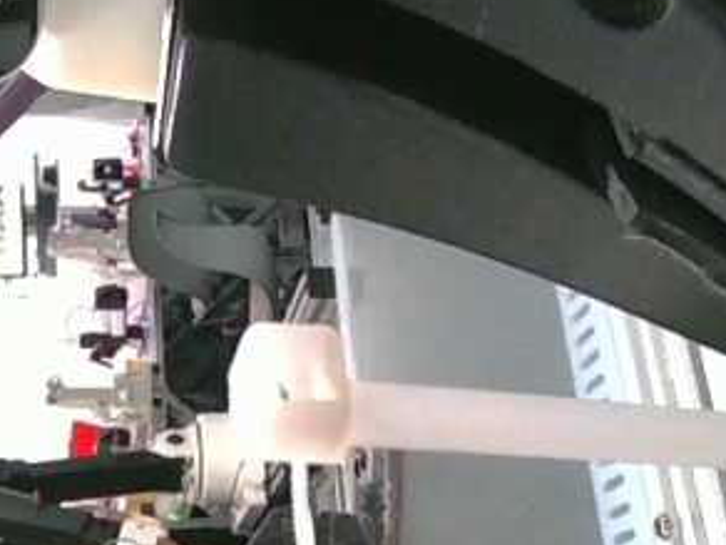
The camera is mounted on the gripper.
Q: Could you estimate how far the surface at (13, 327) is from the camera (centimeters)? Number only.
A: 339.3
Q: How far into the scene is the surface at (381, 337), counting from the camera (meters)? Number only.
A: 0.714
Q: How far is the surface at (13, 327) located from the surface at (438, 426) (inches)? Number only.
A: 139.2
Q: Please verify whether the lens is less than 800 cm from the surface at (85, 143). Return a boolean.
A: true
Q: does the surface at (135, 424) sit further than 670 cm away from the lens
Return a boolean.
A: false
